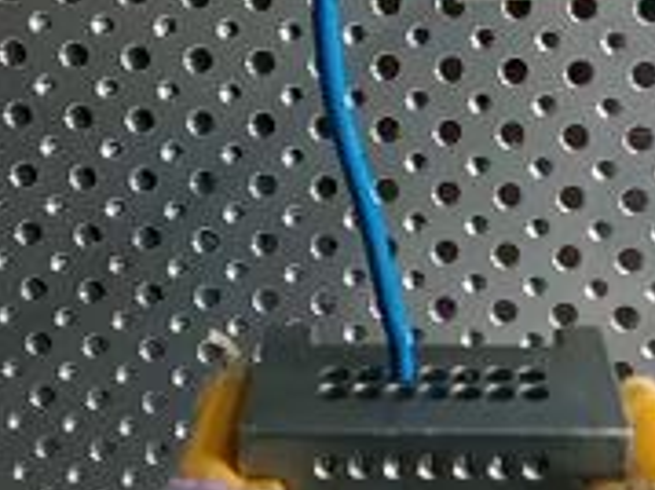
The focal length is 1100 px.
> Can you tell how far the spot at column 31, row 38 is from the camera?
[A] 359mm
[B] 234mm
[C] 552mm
A
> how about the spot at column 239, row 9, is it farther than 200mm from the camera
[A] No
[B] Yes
B
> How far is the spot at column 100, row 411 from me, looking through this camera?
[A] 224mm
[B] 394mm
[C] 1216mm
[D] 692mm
B
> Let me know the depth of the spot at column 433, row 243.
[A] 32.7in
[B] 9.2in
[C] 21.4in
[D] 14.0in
D
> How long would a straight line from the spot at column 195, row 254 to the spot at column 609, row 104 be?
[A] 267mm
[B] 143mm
B
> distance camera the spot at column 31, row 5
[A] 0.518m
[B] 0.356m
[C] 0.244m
B
